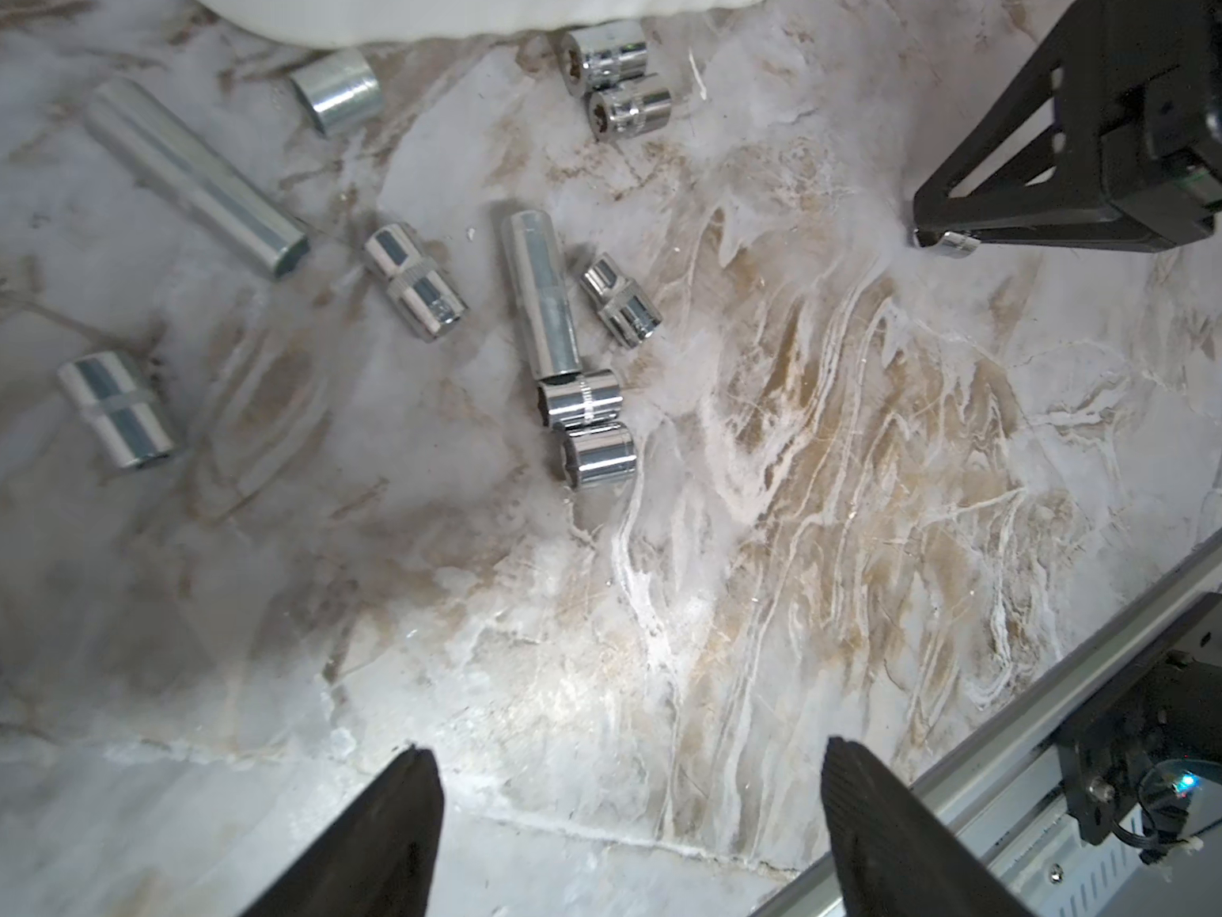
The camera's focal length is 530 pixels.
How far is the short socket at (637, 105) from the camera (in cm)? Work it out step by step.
True size: about 3.0 cm
Edges: (589, 122), (671, 95)
Apparent size = sqrt((671 - 589)^2 + (122 - 95)^2) = 86 px
Distance from the camera = focal length * true size / apparent size = 530 * 3.0 / 86 = 18.5 cm
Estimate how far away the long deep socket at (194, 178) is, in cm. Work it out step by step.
True size: about 1.6 cm
Edges: (173, 203), (216, 153)
Apparent size = sqrt((216 - 173)^2 + (203 - 153)^2) = 66 px
Distance from the camera = focal length * true size / apparent size = 530 * 1.6 / 66 = 12.8 cm
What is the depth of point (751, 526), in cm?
21.4
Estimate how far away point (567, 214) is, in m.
0.183
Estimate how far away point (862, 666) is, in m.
0.240
